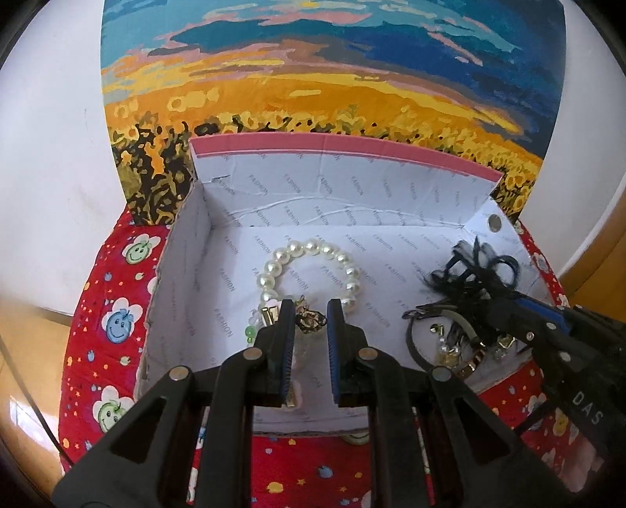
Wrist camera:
(1) So how far away from us is the sunflower-field painting at 313,77 in this picture in inches?
Solution: 5.4
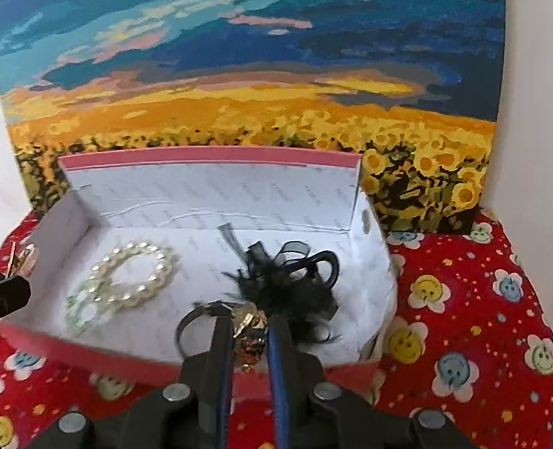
(2) So how far away from us is the red flowered cloth at 471,327 in this picture in inches?
Solution: 8.8
